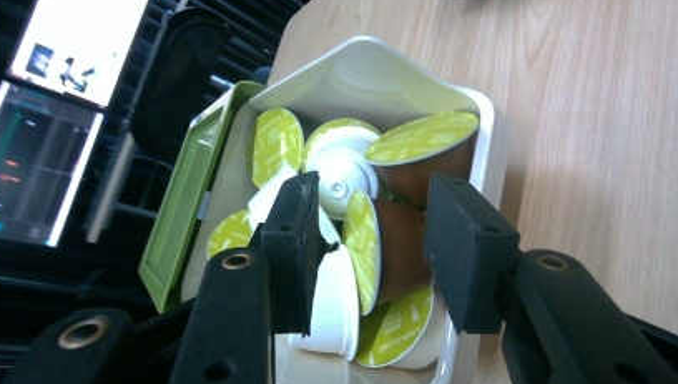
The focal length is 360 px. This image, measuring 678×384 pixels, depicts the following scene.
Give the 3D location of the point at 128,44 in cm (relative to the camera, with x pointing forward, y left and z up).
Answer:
(174.9, 102.4, 72.2)

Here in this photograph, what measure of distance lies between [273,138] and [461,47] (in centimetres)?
15.3

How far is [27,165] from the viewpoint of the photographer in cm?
151.5

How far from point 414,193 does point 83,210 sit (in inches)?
73.58

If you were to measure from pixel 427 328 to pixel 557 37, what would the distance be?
176mm

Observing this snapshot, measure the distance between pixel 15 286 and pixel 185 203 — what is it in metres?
1.751

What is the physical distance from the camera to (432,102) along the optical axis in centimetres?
17.4

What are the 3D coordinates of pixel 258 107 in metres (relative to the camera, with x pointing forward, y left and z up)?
(0.234, 0.052, 0.055)

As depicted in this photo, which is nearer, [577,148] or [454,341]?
[454,341]

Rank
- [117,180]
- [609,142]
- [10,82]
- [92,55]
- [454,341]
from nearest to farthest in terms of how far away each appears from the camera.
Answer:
[454,341]
[609,142]
[117,180]
[10,82]
[92,55]

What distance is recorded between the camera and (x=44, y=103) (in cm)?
156.0

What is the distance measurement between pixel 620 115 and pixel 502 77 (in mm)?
76

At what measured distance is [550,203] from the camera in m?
0.176

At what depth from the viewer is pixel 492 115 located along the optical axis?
15.0 cm

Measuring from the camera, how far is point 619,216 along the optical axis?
0.496 ft

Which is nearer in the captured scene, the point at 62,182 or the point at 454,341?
the point at 454,341

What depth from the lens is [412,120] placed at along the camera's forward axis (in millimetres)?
195

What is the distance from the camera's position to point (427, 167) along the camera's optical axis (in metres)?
0.149

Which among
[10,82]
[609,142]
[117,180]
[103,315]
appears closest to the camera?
[103,315]

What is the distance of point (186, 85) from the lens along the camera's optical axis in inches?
38.83

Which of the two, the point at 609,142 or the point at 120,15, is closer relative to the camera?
the point at 609,142

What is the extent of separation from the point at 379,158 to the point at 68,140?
6.189ft

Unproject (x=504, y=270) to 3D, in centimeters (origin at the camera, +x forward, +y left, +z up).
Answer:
(7.3, -3.4, -1.6)
